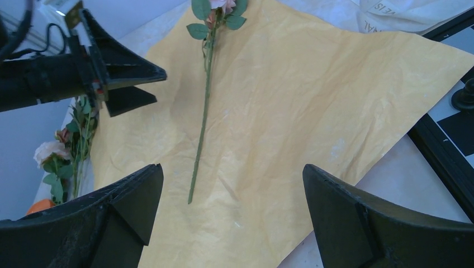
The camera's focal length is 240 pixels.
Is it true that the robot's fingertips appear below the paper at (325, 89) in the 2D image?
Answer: yes
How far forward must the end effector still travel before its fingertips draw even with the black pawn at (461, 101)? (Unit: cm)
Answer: 7.2 centimeters
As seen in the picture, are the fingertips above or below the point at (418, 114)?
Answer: below
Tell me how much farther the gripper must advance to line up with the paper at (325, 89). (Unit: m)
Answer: 0.162 meters
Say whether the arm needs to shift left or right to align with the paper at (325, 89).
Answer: right
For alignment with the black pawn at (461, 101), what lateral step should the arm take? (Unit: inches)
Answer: right 7.7 inches
